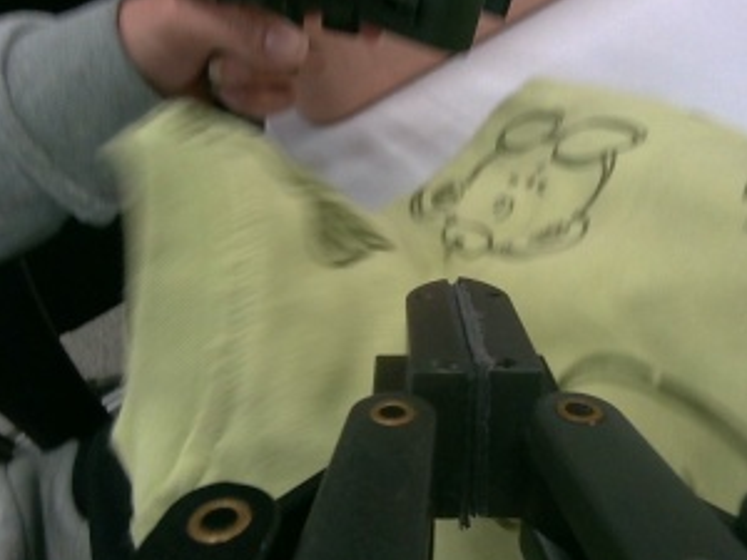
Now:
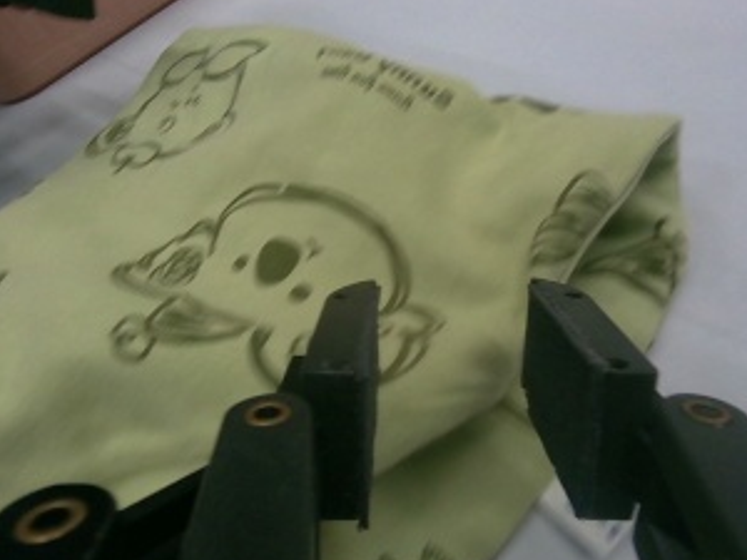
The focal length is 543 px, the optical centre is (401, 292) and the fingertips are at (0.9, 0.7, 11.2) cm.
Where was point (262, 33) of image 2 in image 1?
[643, 114]
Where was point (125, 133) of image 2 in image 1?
[454, 201]
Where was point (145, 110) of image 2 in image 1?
[478, 177]
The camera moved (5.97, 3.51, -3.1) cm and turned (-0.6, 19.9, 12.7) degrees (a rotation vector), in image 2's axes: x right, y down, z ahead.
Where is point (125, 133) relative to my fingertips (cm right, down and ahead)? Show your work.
Same point in image 1: (454, 201)
Lens distortion: small
Without the rotation = (454, 201) rotated by (0.6, -19.9, -12.7) degrees = (241, 204)
Disparity in x = 241 − 125 = 116 px
Pixels from centre = 241 − 401 = -160 px
Depth = (focal length × move right − pixels from centre × move ahead) ÷ disparity = (543 × 5.97 − (-160) × (-3.1)) ÷ 116 = (3241.71 − 496) ÷ 116 = 2745.71 ÷ 116 = 23.7 cm
Right of the camera = (x − centre x) × depth ÷ focal length = (125 − 401) × 23.7 ÷ 543 = -12.0 cm
Down from the camera = (y − centre y) × depth ÷ focal length = (133 − 292) × 23.7 ÷ 543 = -6.9 cm
From the fingertips = (right, down, depth) − fingertips = (-12.0, -6.9, 23.7) − (0.9, 0.7, 11.2) = (-12.9, -7.6, 12.5) cm
If I closed now, would that point be between the fingertips? no
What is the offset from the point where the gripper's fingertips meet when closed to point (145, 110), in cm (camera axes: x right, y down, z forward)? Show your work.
Same point in image 1: (478, 177)
Lens distortion: small
Without the rotation = (478, 177) rotated by (0.6, -19.9, -12.7) degrees = (260, 176)
Disparity in x = 260 − 145 = 115 px
Pixels from centre = 260 − 401 = -141 px
Depth = (focal length × move right − pixels from centre × move ahead) ÷ disparity = (543 × 5.97 − (-141) × (-3.1)) ÷ 115 = (3241.71 − 437.1) ÷ 115 = 2804.61 ÷ 115 = 24.4 cm
Right of the camera ≈ -11.6 cm
Down from the camera ≈ -8.2 cm
From the fingertips = (right, down, depth) − fingertips = (-11.6, -8.2, 24.4) − (0.9, 0.7, 11.2) = (-12.5, -8.9, 13.2) cm
If I closed now, would that point be between the fingertips? no
